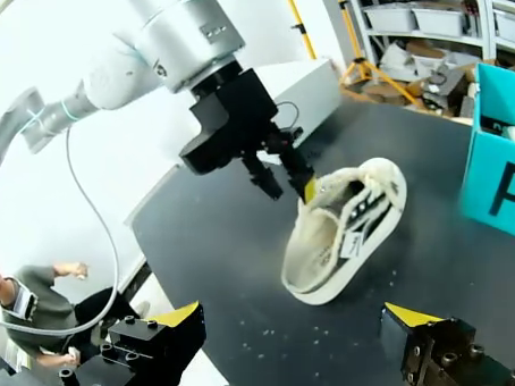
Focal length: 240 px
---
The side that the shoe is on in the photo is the right.
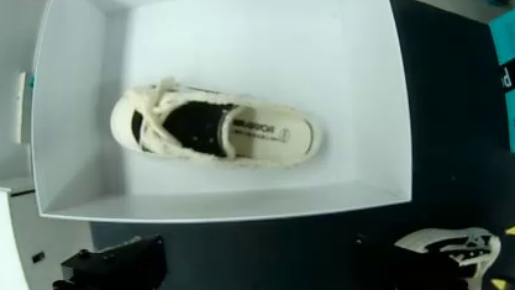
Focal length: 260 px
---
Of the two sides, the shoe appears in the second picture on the left.
